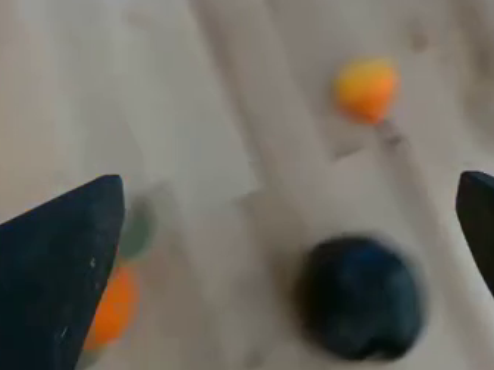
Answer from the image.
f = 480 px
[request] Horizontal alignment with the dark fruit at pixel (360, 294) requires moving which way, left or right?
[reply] Right
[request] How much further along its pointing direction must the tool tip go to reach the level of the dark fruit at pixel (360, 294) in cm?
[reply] 6.0 cm
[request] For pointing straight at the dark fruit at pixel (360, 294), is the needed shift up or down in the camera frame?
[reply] Down
